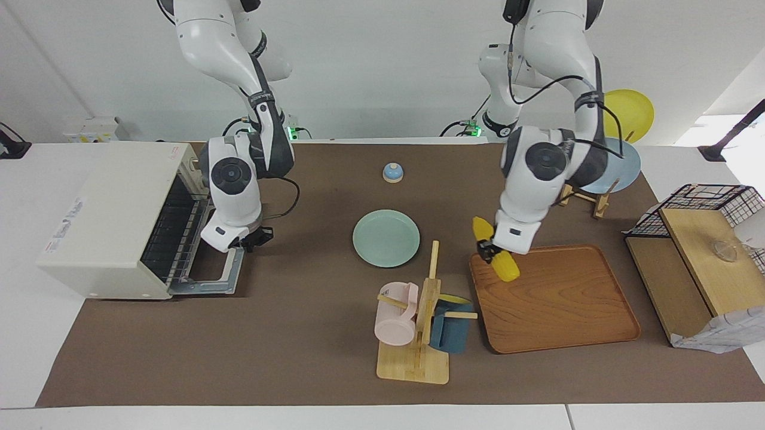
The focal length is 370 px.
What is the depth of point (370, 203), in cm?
110.0
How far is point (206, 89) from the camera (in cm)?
175.7
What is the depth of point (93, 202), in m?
0.823
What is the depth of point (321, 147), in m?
1.234
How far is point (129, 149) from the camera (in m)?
0.923
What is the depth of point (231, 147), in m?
0.706
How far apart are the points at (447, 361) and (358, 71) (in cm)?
135.7
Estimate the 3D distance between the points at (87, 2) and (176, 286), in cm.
129.3
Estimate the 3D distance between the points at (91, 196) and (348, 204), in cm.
61.7
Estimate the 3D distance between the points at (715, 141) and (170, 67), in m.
2.158
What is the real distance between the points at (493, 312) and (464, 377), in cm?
17.2
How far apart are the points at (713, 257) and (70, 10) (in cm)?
223.2
